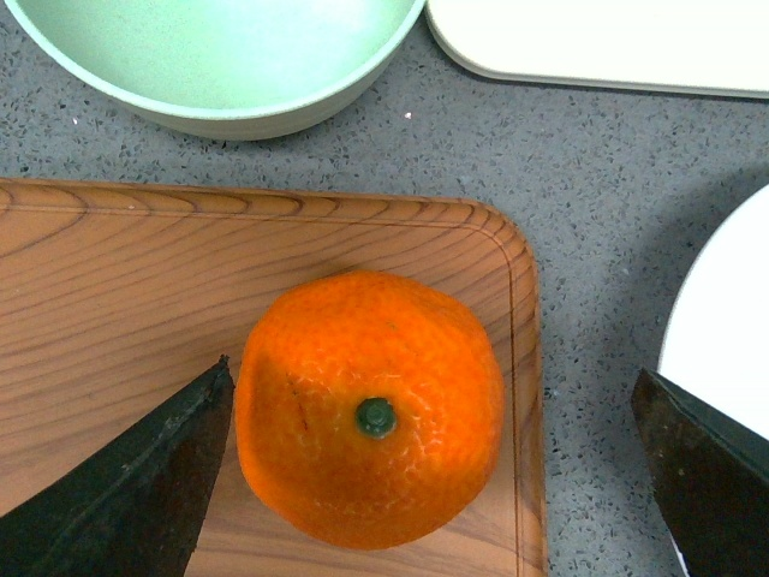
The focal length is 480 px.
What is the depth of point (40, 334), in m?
0.164
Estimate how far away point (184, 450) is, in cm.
7.9
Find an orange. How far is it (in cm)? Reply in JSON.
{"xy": [371, 409], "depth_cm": 10.2}
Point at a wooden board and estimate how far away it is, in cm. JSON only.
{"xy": [119, 275], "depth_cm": 17.0}
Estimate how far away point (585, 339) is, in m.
0.194
